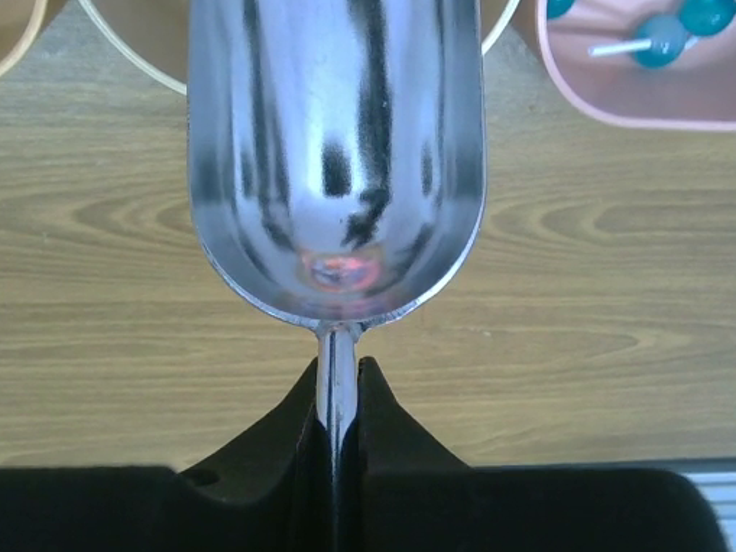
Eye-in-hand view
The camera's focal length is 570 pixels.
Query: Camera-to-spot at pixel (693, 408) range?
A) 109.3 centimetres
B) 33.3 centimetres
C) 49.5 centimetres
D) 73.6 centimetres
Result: B)
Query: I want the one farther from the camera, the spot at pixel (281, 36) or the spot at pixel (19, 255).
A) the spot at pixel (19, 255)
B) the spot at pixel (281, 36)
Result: A)
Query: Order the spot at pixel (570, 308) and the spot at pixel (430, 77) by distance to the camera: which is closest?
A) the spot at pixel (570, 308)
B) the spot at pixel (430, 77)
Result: B)
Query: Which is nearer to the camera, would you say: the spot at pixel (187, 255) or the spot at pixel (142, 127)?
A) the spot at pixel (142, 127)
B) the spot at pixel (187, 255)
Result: A)
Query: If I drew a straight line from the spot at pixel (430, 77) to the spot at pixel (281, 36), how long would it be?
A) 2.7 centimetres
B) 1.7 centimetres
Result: A)
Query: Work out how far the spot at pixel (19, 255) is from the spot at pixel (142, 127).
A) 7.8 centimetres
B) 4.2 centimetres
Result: A)
